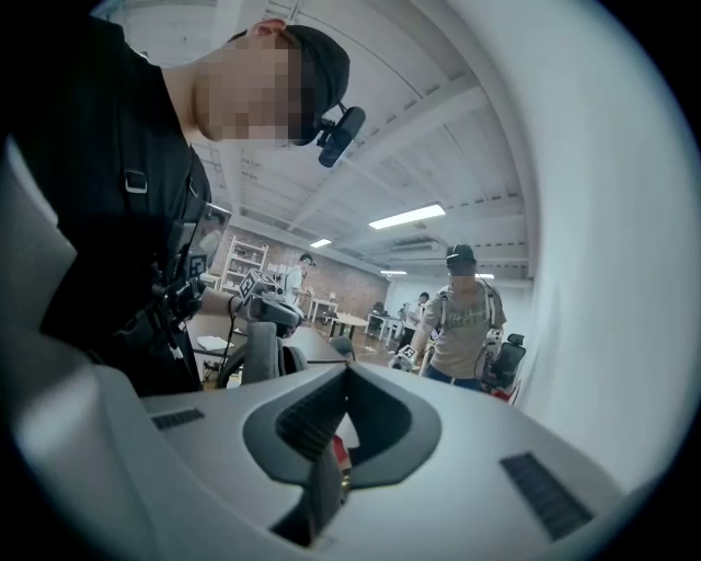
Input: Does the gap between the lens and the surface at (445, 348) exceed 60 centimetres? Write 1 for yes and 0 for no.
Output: 1
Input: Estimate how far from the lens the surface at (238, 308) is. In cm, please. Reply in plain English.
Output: The surface at (238, 308) lies at roughly 35.1 centimetres from the camera.
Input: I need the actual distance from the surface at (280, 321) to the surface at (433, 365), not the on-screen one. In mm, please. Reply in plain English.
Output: The 3D distance between the surface at (280, 321) and the surface at (433, 365) comes to 1215 millimetres.
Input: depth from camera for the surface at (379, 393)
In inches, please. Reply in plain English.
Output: Relative to the camera, the surface at (379, 393) sits at a depth of 2.8 inches.
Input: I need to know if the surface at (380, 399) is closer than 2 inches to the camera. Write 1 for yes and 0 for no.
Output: 0
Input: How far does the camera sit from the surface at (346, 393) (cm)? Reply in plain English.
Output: The surface at (346, 393) appears at a camera distance of 9.7 centimetres.
